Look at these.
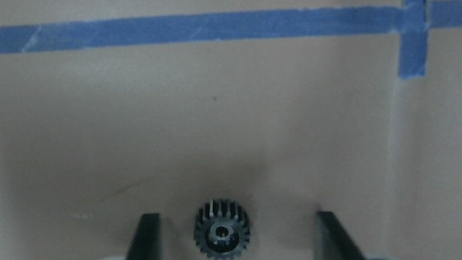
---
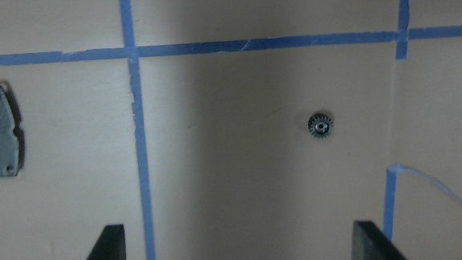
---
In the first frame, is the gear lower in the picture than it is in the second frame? Yes.
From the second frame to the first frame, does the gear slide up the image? No.
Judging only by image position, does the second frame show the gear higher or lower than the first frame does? Higher.
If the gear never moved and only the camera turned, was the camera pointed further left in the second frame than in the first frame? Yes.
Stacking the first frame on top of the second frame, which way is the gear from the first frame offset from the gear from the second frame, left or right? Left.
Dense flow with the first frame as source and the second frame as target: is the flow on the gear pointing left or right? Right.
